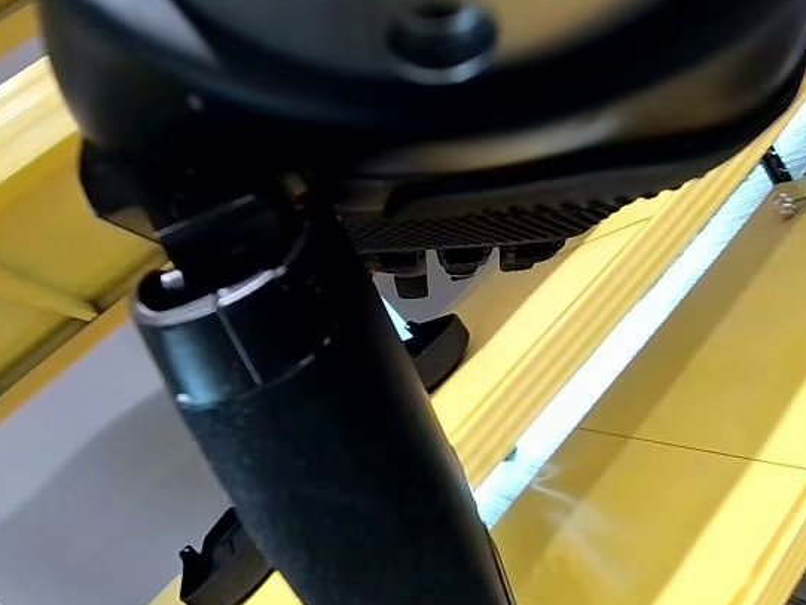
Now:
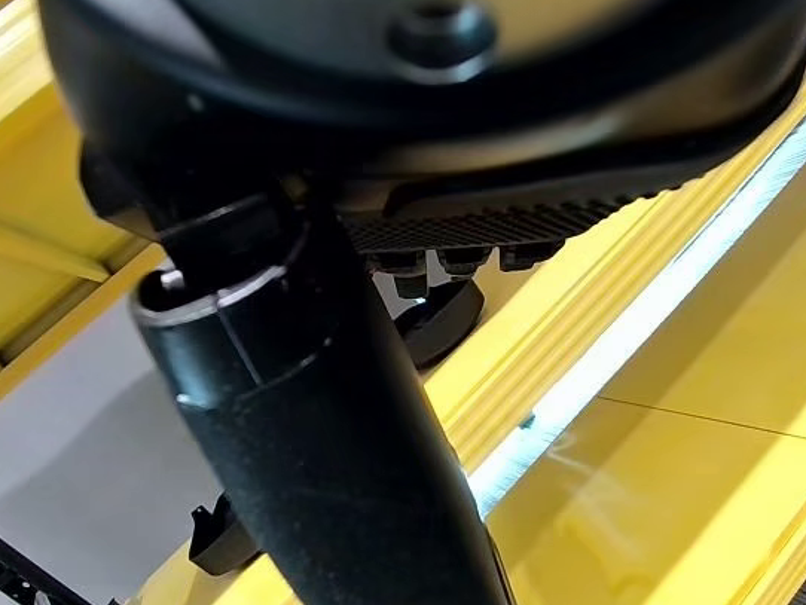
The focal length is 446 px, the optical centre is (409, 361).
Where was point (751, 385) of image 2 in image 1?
[721, 414]
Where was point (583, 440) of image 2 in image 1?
[565, 471]
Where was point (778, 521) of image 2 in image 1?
[755, 544]
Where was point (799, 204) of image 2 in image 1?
[754, 245]
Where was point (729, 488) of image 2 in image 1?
[707, 514]
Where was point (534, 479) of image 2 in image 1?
[520, 512]
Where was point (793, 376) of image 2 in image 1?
[759, 405]
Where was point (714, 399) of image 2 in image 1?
[688, 428]
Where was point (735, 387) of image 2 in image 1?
[706, 416]
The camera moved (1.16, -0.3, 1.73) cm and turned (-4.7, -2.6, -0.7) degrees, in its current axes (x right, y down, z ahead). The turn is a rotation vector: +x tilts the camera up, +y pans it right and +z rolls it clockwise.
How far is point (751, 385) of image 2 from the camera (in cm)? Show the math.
Match in image 1: (721, 414)
Lens distortion: small
With the camera's turn undone = (721, 414) rotated by (4.7, 2.6, 0.7) degrees = (749, 382)
Disparity in y = 382 − 385 = -3 px, too small to triangulate
Estimated depth ≈ 63.9 cm
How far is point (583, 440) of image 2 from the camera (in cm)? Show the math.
Match in image 1: (565, 471)
Lens distortion: small
With the camera's turn undone = (565, 471) rotated by (4.7, 2.6, 0.7) degrees = (584, 436)
Disparity in y = 436 − 440 = -4 px, too small to triangulate
Estimated depth ≈ 79.1 cm
